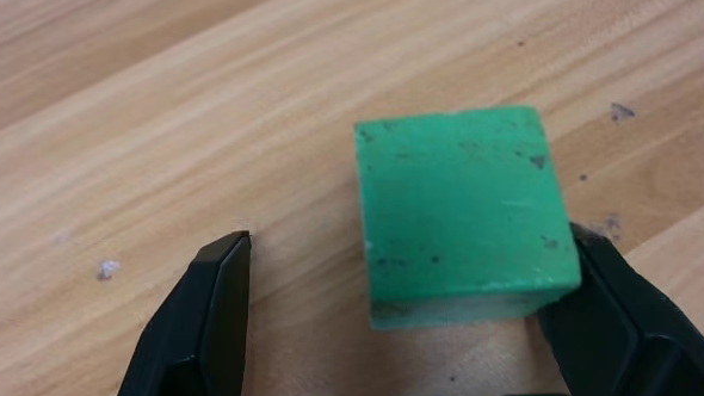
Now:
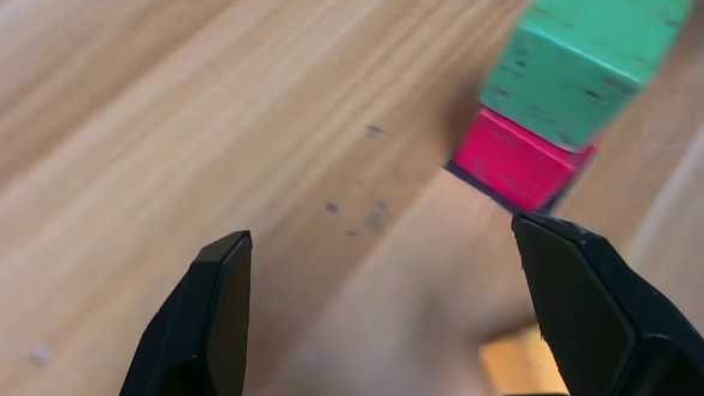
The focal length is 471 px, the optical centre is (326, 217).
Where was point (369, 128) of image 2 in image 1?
[616, 107]
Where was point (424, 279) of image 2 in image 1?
hidden
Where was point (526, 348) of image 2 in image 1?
out of view
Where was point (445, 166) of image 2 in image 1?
out of view
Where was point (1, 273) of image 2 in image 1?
[99, 161]
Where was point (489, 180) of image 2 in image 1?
out of view
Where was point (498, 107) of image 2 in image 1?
out of view
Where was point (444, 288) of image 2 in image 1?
hidden
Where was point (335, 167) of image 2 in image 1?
[552, 148]
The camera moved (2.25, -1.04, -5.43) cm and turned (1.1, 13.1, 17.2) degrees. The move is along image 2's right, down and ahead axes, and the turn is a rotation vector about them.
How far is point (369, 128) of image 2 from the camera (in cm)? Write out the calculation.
In image 1: (616, 107)
Lens distortion: small
Corrected for the turn = (616, 107) rotated by (-1.1, -13.1, -17.2) degrees = (446, 69)
Disparity in x = 446 − 369 = 77 px
Pixels from centre = 446 − 326 = 120 px
Depth = (focal length × move right − pixels from centre × move ahead) / disparity = (471 × 2.25 − 120 × (-5.43)) / 77 = (1059.75 − (-651.6)) / 77 = 1711.35 / 77 = 22.2 cm
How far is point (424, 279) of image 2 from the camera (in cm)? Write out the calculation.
In image 1: hidden, so can't triangulate
Depth by eye ≈ 18.9 cm
